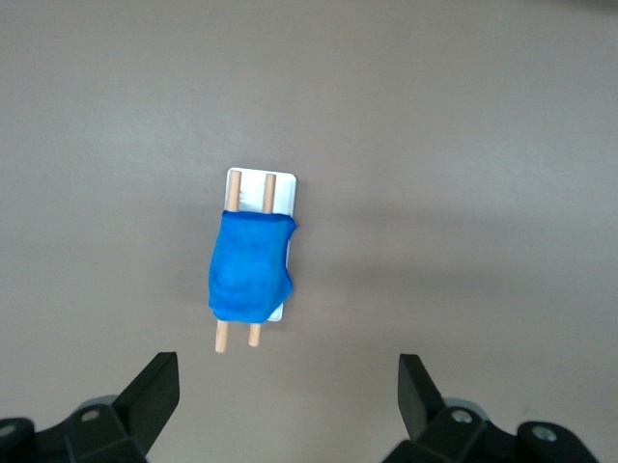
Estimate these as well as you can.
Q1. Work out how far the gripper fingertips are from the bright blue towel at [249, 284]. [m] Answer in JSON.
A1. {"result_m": 0.337}

